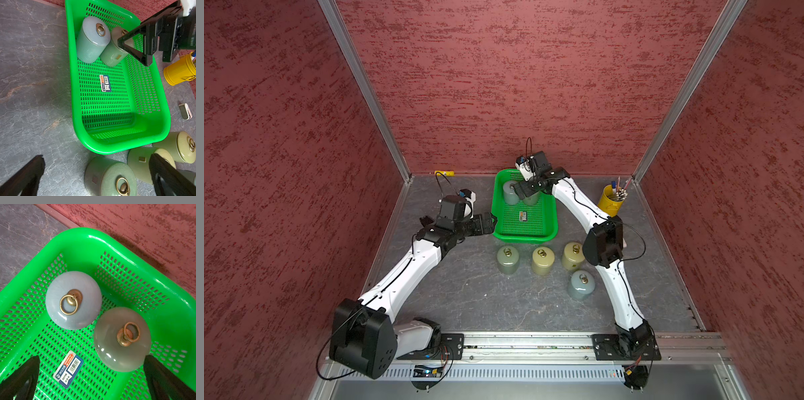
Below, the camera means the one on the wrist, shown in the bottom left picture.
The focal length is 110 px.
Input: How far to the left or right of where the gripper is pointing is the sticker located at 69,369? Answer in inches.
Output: It comes to 1.6 in to the left.
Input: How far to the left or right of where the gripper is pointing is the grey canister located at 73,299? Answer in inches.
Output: It comes to 0.9 in to the left.
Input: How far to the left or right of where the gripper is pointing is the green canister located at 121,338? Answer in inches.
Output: It comes to 1.6 in to the right.
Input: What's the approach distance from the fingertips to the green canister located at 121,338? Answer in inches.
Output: It's 1.7 in.
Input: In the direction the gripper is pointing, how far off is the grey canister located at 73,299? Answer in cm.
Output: Estimated 6.6 cm.
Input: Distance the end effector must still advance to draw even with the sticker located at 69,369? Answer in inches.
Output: 2.8 in.
